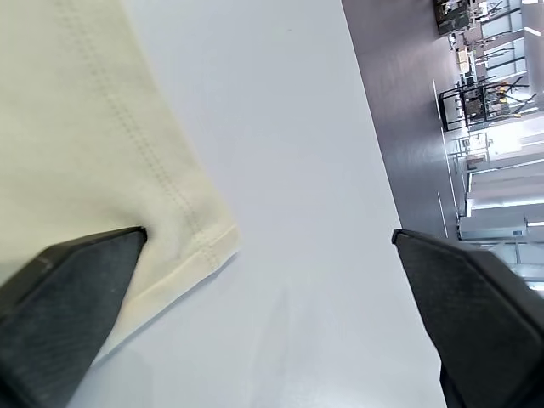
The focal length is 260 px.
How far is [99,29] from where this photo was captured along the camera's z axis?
0.09 m

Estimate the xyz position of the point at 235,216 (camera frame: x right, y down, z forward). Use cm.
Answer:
(-1.7, -0.1, 12.6)

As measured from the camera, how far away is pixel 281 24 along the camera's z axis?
17.0cm

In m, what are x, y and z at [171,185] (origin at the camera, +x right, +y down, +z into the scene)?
(-0.039, -0.013, 0.100)

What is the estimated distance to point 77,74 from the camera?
3.21 inches

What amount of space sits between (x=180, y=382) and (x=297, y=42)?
0.698 ft

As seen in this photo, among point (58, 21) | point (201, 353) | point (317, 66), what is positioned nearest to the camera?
point (58, 21)

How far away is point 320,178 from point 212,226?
107 mm

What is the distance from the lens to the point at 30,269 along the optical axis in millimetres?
56

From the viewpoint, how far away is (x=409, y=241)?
8.7 cm

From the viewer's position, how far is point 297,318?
0.513ft

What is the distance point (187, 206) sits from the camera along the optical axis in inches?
4.10

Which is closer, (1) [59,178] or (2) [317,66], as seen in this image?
(1) [59,178]

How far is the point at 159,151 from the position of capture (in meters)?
0.10

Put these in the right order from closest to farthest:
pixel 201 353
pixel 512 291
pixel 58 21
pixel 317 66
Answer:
pixel 512 291 → pixel 58 21 → pixel 201 353 → pixel 317 66

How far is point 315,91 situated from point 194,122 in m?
0.12

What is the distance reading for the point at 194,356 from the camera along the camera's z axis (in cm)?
10.4

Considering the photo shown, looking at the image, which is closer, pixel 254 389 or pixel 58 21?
pixel 58 21

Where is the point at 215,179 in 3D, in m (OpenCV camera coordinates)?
(-0.025, -0.018, 0.117)

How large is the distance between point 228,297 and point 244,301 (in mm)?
11

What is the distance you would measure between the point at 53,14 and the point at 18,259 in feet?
0.24

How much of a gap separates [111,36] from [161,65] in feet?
0.06
